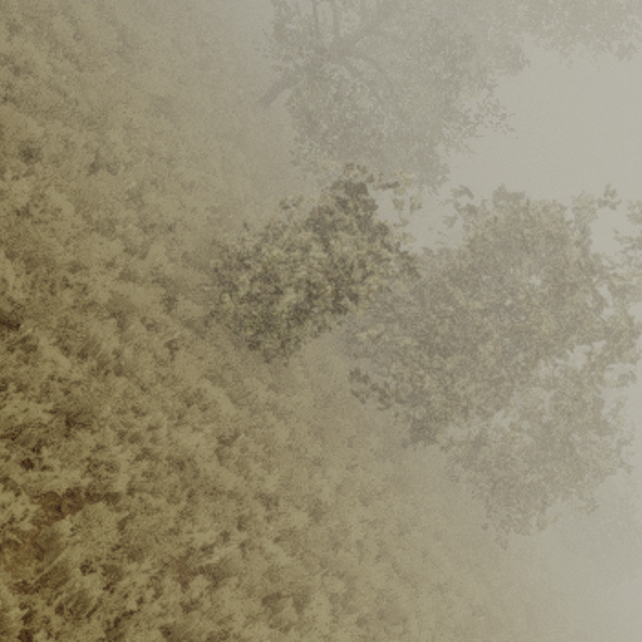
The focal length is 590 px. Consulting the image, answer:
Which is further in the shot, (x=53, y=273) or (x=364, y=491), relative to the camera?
(x=364, y=491)

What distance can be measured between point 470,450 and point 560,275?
631cm

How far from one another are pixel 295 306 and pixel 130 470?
13.2 feet

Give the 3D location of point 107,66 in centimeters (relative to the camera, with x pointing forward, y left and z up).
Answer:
(1381, 411, 494)

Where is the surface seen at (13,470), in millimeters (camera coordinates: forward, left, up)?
(5775, 2762, -1424)

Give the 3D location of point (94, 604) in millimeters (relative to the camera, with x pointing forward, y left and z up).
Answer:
(5229, 1975, -2518)

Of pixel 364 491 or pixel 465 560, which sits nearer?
pixel 364 491

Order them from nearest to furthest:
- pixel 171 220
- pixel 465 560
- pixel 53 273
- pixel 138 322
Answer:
pixel 53 273 → pixel 138 322 → pixel 171 220 → pixel 465 560

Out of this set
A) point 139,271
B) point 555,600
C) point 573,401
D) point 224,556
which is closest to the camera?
point 224,556

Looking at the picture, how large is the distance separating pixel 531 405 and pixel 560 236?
4.47 meters

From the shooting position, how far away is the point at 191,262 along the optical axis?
1161 centimetres

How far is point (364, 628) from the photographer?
27.6 feet

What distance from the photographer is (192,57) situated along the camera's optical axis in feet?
68.2

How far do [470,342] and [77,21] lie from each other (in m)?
10.2

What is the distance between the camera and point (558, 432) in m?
13.4

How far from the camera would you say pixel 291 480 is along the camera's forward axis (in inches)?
362

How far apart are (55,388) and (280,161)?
659 inches

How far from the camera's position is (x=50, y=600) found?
5.44 m

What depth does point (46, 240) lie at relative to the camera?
7.63 metres

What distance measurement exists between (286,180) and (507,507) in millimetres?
13708

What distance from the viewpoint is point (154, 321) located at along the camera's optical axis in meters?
9.68

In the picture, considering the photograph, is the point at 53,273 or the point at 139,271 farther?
the point at 139,271

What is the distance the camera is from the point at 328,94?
67.3 feet
